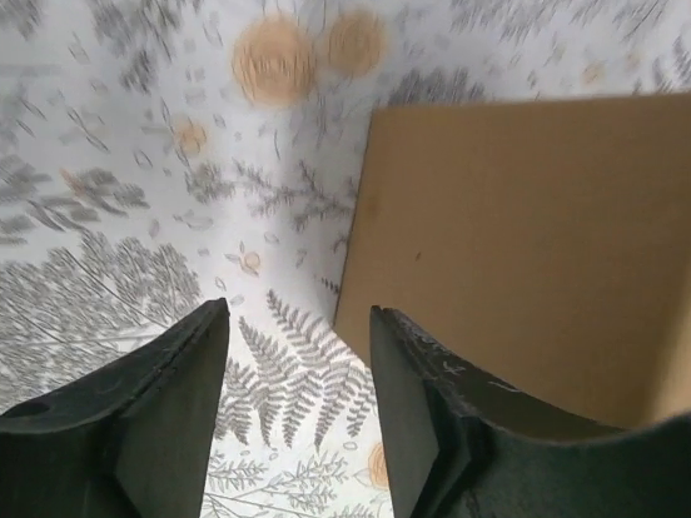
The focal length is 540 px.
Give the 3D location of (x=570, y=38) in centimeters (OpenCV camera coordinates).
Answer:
(12.4, -12.2, 30.4)

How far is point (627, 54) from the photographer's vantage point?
0.323 m

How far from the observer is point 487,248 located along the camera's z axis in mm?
176

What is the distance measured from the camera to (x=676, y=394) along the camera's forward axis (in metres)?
0.122

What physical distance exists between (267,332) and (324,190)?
0.078 meters

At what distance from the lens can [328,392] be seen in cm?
30.0

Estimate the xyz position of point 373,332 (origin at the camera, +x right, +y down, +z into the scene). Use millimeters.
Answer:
(7, 19, 140)

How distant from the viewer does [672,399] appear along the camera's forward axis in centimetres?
12.2

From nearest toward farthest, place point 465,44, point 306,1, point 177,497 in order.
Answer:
point 177,497 < point 306,1 < point 465,44

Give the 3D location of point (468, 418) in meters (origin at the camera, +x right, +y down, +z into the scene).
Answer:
(0.016, 0.021, 0.073)

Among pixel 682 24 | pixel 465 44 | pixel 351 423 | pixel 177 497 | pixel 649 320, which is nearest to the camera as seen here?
pixel 177 497

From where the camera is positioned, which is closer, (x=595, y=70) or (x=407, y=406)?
(x=407, y=406)

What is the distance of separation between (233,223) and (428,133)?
0.329 ft

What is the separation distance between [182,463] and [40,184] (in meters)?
0.172

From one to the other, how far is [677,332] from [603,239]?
27 mm

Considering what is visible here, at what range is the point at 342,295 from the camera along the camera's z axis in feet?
0.933

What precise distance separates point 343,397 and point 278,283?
8.0 centimetres

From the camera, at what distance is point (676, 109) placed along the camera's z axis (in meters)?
0.122

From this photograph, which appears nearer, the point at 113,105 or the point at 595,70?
the point at 113,105

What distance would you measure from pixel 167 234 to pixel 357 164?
0.327 feet

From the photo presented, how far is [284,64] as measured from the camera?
24.6cm

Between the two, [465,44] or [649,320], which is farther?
[465,44]

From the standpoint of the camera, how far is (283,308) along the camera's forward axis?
0.277 metres
